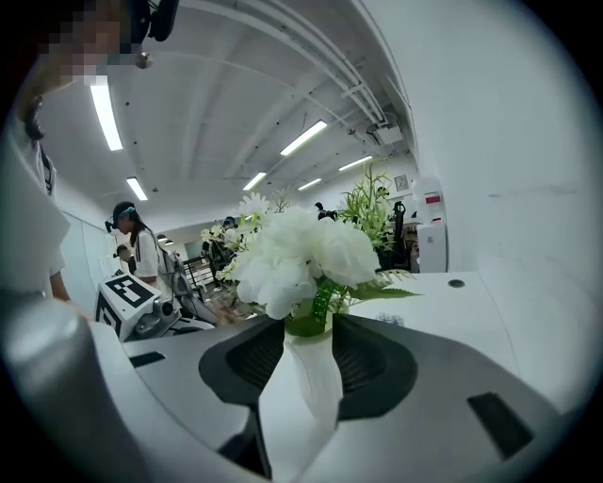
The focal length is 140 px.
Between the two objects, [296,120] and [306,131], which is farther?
[296,120]

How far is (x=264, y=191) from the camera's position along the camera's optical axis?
18.727 feet

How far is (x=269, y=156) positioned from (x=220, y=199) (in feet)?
8.078

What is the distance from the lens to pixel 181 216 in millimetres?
4061

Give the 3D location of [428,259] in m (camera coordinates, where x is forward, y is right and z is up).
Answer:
(1.222, 1.321, -0.169)

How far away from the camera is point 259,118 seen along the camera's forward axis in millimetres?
2554

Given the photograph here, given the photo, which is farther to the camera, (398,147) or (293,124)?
(398,147)

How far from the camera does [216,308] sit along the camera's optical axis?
2481 millimetres

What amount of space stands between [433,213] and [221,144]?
4634 mm

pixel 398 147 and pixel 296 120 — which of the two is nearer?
pixel 296 120

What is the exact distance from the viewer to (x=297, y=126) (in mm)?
3029

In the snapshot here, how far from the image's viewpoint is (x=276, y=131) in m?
3.072

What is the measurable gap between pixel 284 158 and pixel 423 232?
451.8cm

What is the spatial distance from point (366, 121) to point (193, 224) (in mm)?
6261

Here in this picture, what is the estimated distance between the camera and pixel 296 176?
5.825 metres

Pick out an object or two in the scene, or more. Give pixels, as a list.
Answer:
- white blooms (297, 254)

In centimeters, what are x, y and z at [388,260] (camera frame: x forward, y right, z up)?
(151.7, 99.5, -19.7)

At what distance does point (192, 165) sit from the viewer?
3394 millimetres
